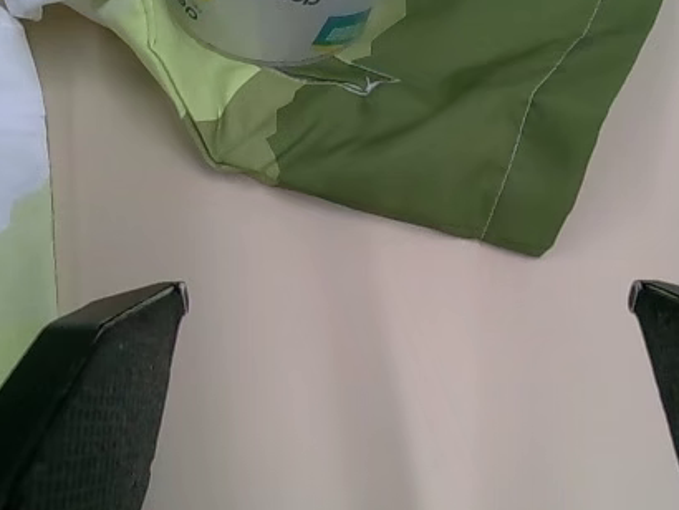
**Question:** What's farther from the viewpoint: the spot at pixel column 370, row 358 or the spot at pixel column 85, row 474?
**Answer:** the spot at pixel column 370, row 358

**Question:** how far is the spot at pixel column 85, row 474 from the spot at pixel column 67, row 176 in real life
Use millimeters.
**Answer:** 158 millimetres

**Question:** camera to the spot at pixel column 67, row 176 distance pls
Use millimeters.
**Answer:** 208 millimetres

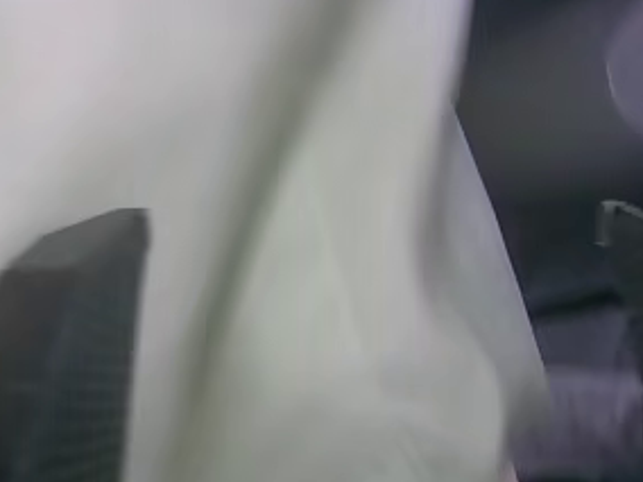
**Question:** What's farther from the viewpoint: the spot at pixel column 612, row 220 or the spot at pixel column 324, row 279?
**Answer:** the spot at pixel column 324, row 279

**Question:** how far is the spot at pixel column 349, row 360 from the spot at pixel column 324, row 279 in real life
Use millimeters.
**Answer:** 16 millimetres

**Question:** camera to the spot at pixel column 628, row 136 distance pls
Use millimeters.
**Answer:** 339 millimetres

